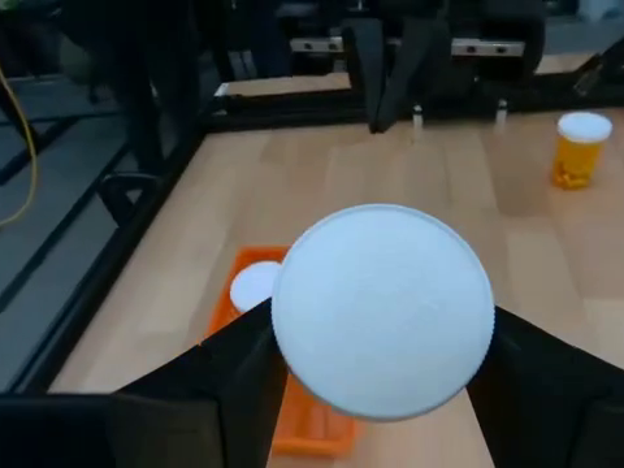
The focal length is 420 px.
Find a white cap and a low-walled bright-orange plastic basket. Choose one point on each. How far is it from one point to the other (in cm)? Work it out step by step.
White cap: at (384, 313), depth ≈ 9.1 cm
Low-walled bright-orange plastic basket: at (315, 430), depth ≈ 27.9 cm
Offset across the image ≈ 11.5 cm
Depth offset = 27.9 - 9.1 = 18.8 cm
Straight-line distance = sqrt(offset across the image^2 + depth offset^2) = sqrt(11.5^2 + 18.8^2) = 22.0 cm
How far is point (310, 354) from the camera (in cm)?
8.9
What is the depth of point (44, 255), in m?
1.762
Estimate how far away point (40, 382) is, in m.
0.330
